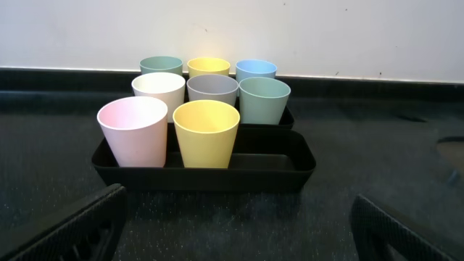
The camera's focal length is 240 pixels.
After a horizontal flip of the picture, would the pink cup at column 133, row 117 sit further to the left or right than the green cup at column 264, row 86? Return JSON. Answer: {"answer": "right"}
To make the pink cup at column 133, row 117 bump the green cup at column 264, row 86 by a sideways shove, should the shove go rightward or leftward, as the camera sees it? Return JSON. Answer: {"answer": "rightward"}
